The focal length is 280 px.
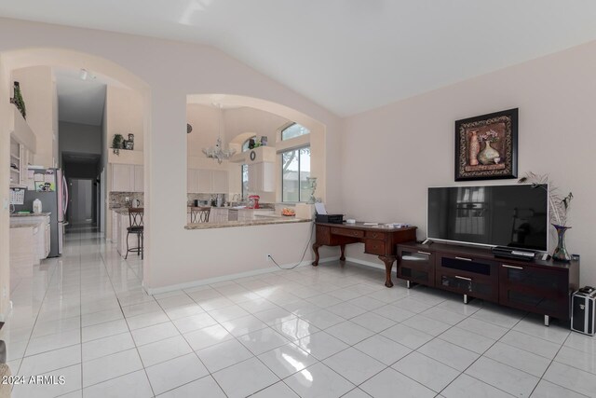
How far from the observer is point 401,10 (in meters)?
2.72

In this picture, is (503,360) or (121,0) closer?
(503,360)

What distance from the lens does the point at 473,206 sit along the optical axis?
3.26m

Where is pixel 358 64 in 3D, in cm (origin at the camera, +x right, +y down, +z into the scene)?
(77, -172, 363)

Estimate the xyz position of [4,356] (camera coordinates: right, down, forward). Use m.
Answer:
(-1.47, 0.79, 1.42)

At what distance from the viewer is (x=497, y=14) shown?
2549 mm

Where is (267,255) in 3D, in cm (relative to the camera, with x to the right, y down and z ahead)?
(-46, 86, 432)

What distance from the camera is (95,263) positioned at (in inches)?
195

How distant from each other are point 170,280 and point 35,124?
5292 mm

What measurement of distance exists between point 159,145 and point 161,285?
169 cm

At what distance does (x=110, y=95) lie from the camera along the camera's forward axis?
727 cm

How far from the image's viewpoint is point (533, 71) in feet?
9.86

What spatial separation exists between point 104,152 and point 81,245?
2.84m

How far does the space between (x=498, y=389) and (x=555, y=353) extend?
81cm

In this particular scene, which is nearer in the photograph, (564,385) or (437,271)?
(564,385)

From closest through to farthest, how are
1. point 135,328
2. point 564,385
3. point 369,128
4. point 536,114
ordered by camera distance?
point 564,385 → point 135,328 → point 536,114 → point 369,128

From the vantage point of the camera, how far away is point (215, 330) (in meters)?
2.50

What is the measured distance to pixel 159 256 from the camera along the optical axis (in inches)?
135

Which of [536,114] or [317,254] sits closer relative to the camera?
[536,114]

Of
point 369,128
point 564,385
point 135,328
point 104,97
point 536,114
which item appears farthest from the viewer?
point 104,97

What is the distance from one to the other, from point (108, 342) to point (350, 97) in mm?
4213

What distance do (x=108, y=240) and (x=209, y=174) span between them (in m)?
3.18

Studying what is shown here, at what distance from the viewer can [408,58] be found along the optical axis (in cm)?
333
